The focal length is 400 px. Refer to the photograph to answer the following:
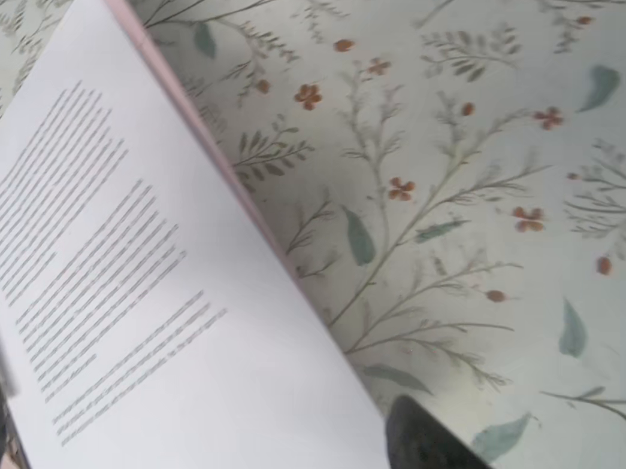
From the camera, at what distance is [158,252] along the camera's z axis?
0.200 metres

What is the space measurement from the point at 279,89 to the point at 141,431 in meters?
0.212

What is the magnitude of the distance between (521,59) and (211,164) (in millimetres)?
192

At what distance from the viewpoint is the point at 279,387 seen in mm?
198

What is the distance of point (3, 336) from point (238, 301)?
0.183 m

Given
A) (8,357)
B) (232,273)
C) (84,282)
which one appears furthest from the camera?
(8,357)

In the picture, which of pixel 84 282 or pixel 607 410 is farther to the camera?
pixel 607 410

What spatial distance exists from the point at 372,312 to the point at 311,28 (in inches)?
6.97

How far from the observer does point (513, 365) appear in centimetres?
24.4

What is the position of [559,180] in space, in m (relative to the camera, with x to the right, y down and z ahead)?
(0.123, -0.029, 0.255)

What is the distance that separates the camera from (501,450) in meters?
0.239

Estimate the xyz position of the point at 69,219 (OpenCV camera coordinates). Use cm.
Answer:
(-14.5, -0.7, 21.3)

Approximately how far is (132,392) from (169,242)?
0.270ft

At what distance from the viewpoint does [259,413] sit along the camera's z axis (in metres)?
0.201

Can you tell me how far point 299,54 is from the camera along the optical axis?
0.273 metres

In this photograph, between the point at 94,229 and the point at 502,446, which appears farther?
the point at 502,446

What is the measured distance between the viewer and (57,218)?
21.6 centimetres

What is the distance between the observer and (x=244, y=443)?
7.99 inches

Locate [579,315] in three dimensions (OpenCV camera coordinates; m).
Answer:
(0.123, 0.034, 0.247)

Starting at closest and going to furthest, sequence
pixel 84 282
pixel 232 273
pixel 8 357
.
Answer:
pixel 232 273
pixel 84 282
pixel 8 357

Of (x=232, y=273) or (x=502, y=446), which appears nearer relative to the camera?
(x=232, y=273)

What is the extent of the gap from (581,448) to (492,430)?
3.5 centimetres

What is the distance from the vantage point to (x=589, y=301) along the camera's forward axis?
24.7cm
